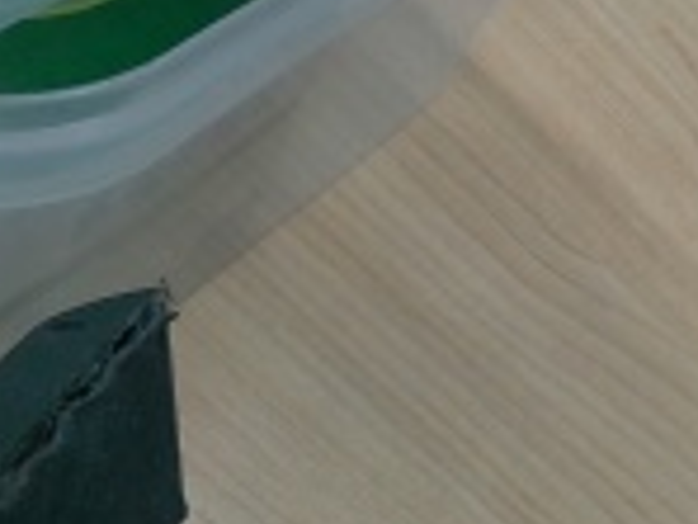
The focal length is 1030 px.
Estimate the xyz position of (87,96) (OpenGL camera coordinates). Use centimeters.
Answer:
(-2.9, 1.9, -12.1)

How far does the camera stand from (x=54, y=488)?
0.075m

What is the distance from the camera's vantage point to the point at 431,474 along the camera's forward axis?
0.221 meters

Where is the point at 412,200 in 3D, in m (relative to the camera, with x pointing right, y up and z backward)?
(0.017, 0.015, -0.256)

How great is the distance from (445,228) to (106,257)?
9.9 centimetres

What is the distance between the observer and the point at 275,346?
225 mm

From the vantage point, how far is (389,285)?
0.242 metres

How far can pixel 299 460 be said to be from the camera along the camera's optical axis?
214 millimetres

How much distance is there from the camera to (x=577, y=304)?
10.07 inches

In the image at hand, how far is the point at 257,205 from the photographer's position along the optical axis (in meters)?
0.220

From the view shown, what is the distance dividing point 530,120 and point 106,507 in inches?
8.64

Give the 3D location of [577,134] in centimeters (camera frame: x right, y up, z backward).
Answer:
(6.5, 3.6, -28.6)

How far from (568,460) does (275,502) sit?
69 mm

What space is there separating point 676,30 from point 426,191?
0.399 ft

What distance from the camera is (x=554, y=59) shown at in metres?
0.298

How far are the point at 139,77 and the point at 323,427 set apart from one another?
11.0cm

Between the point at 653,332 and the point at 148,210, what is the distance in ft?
0.459

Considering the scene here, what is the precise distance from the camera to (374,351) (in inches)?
9.12
